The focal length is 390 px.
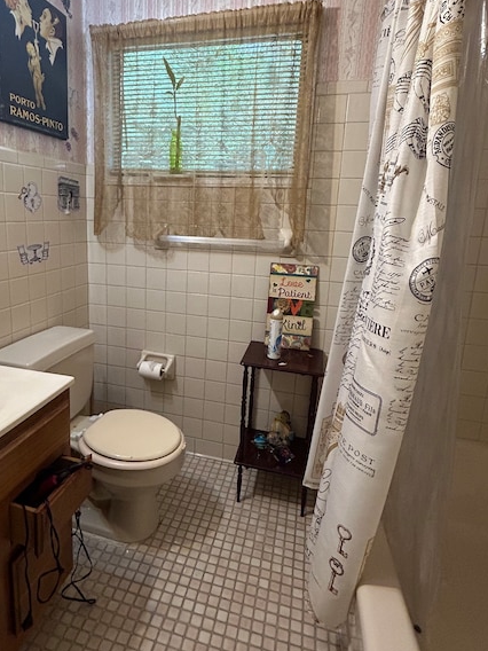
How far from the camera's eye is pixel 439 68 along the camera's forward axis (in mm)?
863

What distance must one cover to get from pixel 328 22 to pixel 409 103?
966 millimetres

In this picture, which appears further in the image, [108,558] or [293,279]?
[293,279]

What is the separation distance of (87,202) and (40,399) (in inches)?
48.9

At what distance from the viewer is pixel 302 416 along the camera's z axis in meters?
2.06

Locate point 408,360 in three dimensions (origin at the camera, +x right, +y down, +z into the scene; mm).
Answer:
(365, 70, 957)

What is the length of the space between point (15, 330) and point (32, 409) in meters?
0.69

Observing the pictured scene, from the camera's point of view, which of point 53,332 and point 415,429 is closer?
point 415,429

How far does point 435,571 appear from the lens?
129 centimetres

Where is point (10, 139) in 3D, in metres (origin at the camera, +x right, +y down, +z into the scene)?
(-0.91, -0.72, 1.36)

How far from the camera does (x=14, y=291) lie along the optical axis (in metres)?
1.49

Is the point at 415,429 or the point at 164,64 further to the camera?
the point at 164,64

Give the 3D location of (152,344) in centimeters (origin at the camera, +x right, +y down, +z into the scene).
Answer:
(-49, 9, 207)

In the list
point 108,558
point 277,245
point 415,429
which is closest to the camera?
point 415,429

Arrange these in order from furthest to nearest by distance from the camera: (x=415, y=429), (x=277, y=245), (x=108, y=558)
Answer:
(x=277, y=245) → (x=108, y=558) → (x=415, y=429)

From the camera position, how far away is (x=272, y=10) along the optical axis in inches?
59.4

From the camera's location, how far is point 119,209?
1.88 meters

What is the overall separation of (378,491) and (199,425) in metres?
1.26

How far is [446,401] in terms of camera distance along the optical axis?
1.22m

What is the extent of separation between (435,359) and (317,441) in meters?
0.53

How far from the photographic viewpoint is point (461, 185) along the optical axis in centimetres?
104

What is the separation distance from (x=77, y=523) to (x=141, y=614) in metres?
0.42

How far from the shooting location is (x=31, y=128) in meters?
1.44
